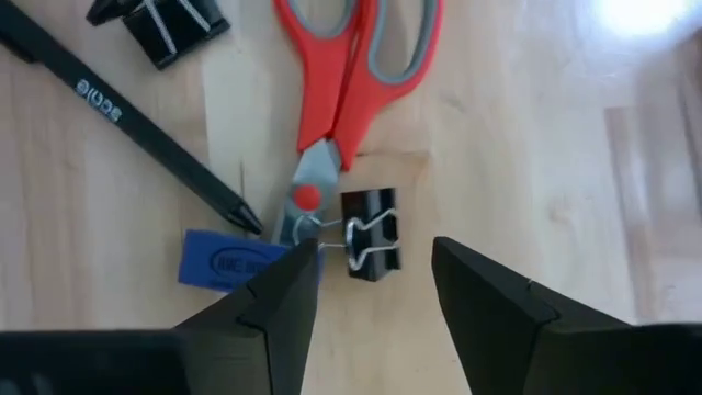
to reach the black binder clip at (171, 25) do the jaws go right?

no

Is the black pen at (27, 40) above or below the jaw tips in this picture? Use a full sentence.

The black pen at (27, 40) appears above the jaw tips in the picture.

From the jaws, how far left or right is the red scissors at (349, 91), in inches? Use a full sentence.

I need to move sideways to line up with the red scissors at (349, 91), and the move is 0.4in left.

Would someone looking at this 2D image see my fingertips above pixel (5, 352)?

Yes.

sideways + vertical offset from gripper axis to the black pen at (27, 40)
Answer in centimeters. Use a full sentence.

To line the gripper up with the black pen at (27, 40) in its own frame, it should move 12.3cm left and 6.3cm up.

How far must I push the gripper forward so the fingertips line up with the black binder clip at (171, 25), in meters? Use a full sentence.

For the fingertips to be even with the black binder clip at (171, 25), the arm must advance 0.045m.

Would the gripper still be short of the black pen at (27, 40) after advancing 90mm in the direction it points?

no

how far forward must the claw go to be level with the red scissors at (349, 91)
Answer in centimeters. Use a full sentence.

In the pointing direction, the distance still to close between the jaws and the red scissors at (349, 91) is 4.7cm.

